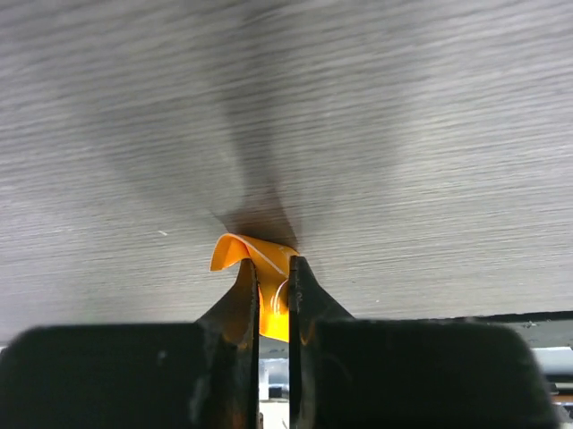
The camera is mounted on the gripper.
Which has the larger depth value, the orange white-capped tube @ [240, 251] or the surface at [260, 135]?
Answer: the orange white-capped tube @ [240, 251]
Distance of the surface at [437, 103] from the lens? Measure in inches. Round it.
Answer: about 3 inches
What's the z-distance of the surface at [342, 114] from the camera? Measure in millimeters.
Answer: about 85 millimeters
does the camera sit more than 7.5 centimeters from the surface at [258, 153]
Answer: yes
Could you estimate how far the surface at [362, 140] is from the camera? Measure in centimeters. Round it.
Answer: about 9 centimeters
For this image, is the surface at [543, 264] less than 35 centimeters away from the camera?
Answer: yes
